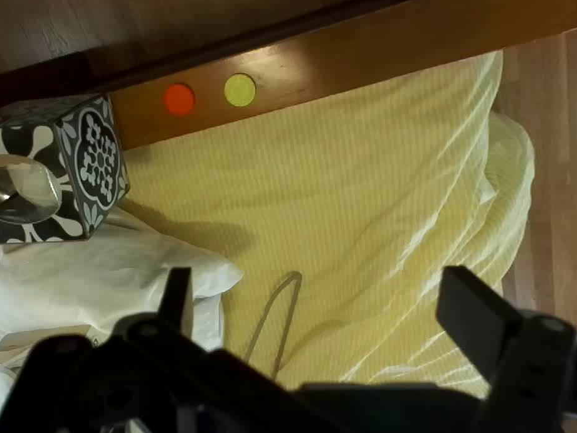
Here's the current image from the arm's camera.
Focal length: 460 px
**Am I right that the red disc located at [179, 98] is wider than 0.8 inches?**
Yep.

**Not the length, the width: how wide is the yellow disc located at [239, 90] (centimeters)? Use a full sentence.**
In reality, the yellow disc located at [239, 90] is 3.6 centimeters wide.

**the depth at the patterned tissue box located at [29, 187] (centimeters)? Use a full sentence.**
The camera sees the patterned tissue box located at [29, 187] at a depth of 46.7 centimeters.

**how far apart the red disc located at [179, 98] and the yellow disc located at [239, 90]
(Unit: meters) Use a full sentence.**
Measured point to point, the red disc located at [179, 98] and the yellow disc located at [239, 90] are 0.070 meters apart.

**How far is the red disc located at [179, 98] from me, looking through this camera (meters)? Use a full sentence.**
The distance between the lens and the red disc located at [179, 98] is 0.520 meters.

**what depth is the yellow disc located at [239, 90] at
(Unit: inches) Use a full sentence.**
The yellow disc located at [239, 90] is at a depth of 19.9 inches.

